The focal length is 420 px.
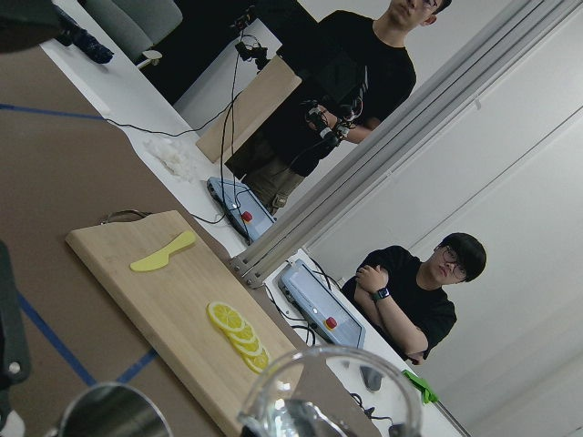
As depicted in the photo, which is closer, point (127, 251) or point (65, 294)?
point (65, 294)

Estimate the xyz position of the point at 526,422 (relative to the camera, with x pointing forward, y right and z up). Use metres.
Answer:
(2.131, 1.192, -1.048)

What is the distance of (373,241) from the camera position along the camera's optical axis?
2.631 meters

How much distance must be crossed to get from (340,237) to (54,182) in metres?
2.201

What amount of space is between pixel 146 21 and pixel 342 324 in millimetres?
2139

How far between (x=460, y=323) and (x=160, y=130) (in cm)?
215.7

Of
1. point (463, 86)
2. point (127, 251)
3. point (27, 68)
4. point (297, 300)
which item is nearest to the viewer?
point (127, 251)

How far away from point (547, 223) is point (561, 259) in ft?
0.754

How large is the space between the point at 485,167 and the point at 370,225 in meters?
0.740

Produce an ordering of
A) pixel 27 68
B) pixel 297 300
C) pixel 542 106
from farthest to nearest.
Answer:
1. pixel 542 106
2. pixel 297 300
3. pixel 27 68

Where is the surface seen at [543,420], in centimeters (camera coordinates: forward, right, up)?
(208.0, 124.5, -100.9)

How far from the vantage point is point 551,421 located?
203.8 centimetres

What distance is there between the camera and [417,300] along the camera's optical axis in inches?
67.02

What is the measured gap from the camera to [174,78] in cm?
253.1

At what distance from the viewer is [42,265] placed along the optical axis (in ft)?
1.465

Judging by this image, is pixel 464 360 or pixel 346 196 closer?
pixel 346 196

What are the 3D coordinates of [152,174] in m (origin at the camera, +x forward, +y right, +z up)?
(0.778, -0.258, 0.079)

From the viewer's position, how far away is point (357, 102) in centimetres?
131.5

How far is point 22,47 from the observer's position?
0.137 metres

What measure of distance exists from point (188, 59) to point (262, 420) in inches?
101.45

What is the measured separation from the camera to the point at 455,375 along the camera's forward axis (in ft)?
8.676

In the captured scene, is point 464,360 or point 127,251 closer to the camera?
point 127,251

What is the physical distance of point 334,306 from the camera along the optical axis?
1228 millimetres
